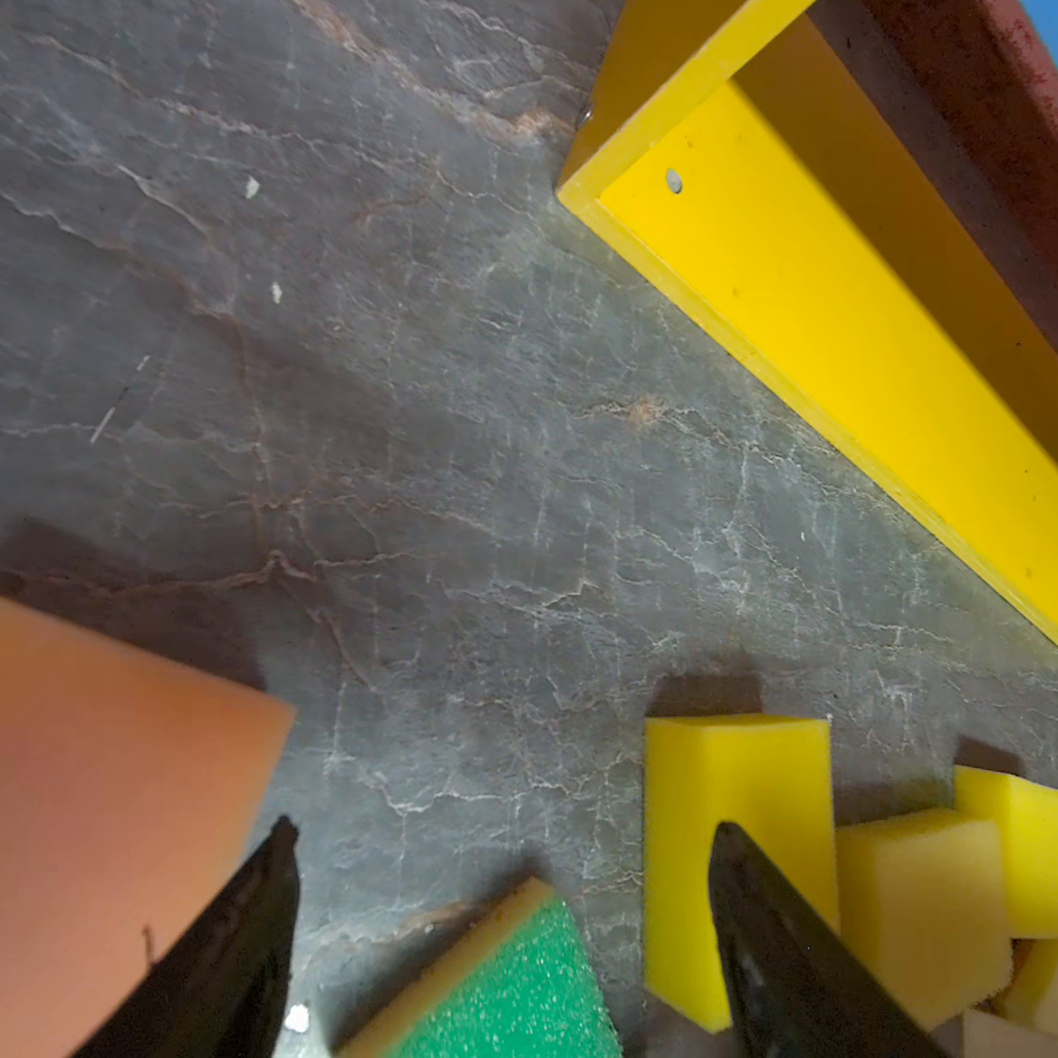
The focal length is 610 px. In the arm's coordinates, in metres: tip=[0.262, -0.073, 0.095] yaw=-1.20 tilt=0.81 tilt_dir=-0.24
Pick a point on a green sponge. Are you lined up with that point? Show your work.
Green sponge: pixel (507, 1001)
Where the gripper would land, going straight down: (330, 761)
Error right in the picture ≈ 0.047 m
Error up in the picture ≈ -0.062 m
Picture right, in the arm's axes = (cos(yaw), sin(yaw)) = (cos(-1.20), sin(-1.20)) = (0.362, -0.932)
Picture up, in the arm's axes = (-sin(yaw), cos(yaw)) = (0.932, 0.362)
Move = error right * picture right + error up * picture up = 0.047 * (0.362, -0.932) + (-0.062) * (0.932, 0.362) = (-0.041, -0.066) m
Target = tip + move = (0.262, -0.073) + (-0.041, -0.066) = (0.221, -0.139) m
Distance to move = sqrt((-0.041)^2 + (-0.066)^2) = 0.078 m
Lined up (within 0.02 m)? 0.078 >= 0.02, so no
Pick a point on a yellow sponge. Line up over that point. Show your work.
Yellow sponge: pixel (1033, 812)
Where the gripper would land, going straight down: (330, 761)
Error right in the picture ≈ 0.365 m
Error up in the picture ≈ -0.059 m
Picture right, in the arm's axes = (cos(yaw), sin(yaw)) = (cos(-1.20), sin(-1.20)) = (0.362, -0.932)
Picture up, in the arm's axes = (-sin(yaw), cos(yaw)) = (0.932, 0.362)
Move = error right * picture right + error up * picture up = 0.365 * (0.362, -0.932) + (-0.059) * (0.932, 0.362) = (0.077, -0.362) m
Target = tip + move = (0.262, -0.073) + (0.077, -0.362) = (0.339, -0.435) m
Distance to move = sqrt(0.077^2 + (-0.362)^2) = 0.370 m
Lined up to begin with (within 0.02 m)? 0.370 >= 0.02, so no
